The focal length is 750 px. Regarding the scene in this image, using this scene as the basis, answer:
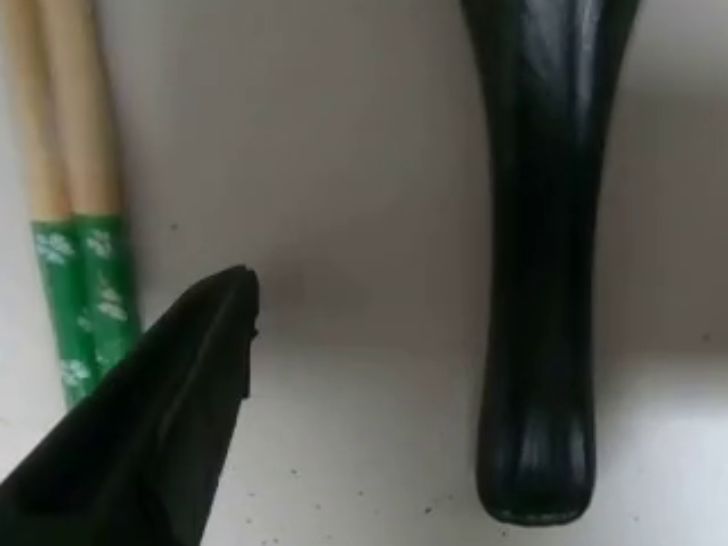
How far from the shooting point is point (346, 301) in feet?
0.470

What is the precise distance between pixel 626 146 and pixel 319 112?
0.054 m

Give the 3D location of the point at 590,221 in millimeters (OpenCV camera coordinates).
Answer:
(39, -9, 124)

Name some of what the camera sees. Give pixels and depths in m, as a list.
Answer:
- chopsticks [60,133]: 0.140 m
- spoon [533,180]: 0.121 m

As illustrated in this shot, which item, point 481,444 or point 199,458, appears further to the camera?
point 481,444

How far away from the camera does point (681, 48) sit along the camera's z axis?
0.402 feet

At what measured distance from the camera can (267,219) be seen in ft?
0.464

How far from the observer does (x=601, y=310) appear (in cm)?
13.5

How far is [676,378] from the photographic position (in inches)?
5.37

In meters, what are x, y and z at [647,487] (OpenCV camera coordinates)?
(0.057, 0.044, 0.142)

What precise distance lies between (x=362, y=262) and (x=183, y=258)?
0.033 metres

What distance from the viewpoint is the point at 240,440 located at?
0.153m

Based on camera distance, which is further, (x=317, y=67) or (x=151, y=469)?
(x=317, y=67)

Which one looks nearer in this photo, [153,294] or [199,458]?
[199,458]

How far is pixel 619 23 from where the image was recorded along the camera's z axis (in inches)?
4.52

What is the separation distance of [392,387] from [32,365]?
2.79 inches

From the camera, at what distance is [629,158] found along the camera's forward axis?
0.418 feet
